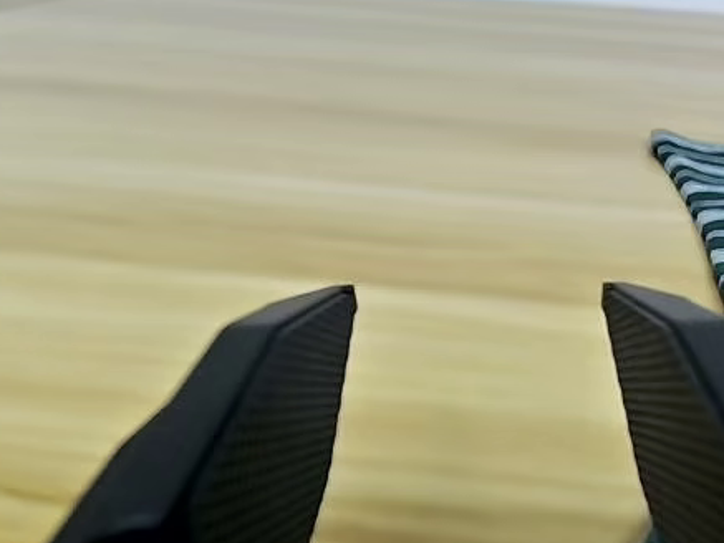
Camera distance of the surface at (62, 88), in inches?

15.6

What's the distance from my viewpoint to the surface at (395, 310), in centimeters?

20.6

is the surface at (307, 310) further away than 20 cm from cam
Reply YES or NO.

NO.

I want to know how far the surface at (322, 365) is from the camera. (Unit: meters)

0.087

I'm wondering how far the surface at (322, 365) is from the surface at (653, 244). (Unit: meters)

0.211

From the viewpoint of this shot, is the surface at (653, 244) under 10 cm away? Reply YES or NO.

NO.

